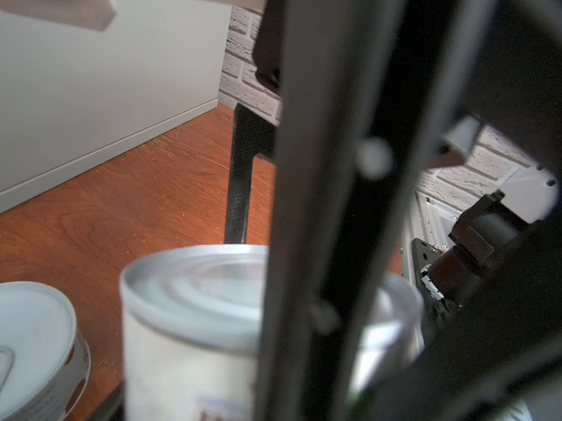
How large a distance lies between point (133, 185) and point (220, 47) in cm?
34.8

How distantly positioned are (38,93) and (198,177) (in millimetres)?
198

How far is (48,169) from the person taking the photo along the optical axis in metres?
0.248

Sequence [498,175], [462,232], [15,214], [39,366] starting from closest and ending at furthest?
1. [39,366]
2. [15,214]
3. [462,232]
4. [498,175]

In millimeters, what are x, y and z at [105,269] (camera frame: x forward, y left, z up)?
(220, 176, -55)

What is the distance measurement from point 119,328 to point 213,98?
0.502 m

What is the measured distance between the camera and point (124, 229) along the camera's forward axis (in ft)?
0.852

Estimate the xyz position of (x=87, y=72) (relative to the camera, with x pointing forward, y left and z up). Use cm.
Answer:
(25.2, 21.7, 14.4)

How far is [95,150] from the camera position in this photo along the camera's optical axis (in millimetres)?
300

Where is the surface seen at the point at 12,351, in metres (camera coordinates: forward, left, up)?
(0.113, 0.147, -0.072)

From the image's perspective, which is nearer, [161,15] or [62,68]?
[62,68]

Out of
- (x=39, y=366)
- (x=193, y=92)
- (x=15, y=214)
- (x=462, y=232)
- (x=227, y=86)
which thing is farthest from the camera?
(x=227, y=86)

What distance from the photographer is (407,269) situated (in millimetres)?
405

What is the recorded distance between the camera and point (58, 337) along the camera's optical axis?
0.125 m

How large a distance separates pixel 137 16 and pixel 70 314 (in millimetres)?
322

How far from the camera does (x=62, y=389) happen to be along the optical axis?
0.126m

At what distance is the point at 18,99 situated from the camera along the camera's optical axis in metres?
0.199

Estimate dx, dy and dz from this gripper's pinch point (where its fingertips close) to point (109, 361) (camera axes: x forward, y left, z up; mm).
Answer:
(78, 125, -56)

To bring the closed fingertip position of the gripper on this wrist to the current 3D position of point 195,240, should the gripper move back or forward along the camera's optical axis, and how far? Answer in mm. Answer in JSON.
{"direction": "forward", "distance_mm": 195}

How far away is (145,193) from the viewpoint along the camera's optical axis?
1.010ft

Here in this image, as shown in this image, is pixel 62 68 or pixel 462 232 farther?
pixel 462 232

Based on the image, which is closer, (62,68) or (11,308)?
(11,308)

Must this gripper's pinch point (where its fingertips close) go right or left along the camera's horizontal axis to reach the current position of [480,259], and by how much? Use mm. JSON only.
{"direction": "right", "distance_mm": 235}

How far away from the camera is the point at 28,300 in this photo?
0.131 m

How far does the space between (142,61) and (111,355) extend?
0.339m

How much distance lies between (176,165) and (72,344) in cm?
29.2

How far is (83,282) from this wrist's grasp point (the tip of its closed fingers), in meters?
0.209
